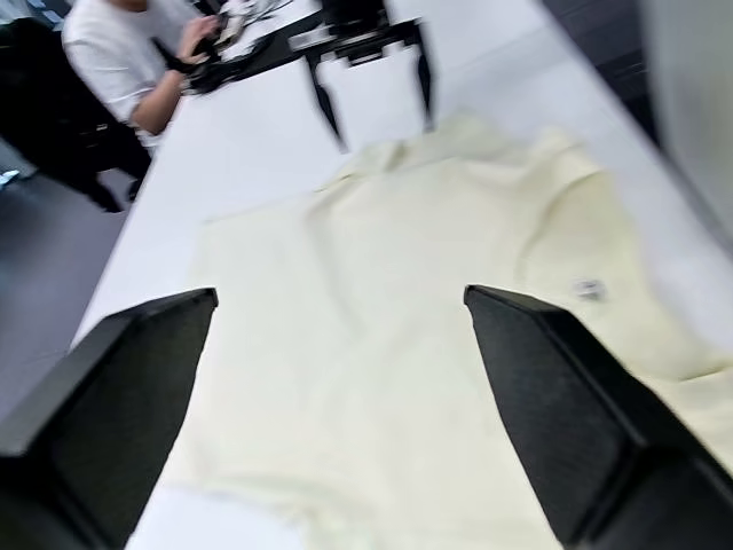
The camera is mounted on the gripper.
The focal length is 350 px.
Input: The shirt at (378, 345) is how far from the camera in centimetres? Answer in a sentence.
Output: From where the picture was taken, the shirt at (378, 345) is about 28.3 cm away.
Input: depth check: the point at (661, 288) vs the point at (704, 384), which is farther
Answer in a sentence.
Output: Looking at the point at (661, 288) and the point at (704, 384), the one further back is the point at (661, 288).
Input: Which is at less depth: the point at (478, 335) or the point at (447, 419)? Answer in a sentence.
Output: In this photo, of the point at (478, 335) and the point at (447, 419), the one closer to the camera is the point at (478, 335).
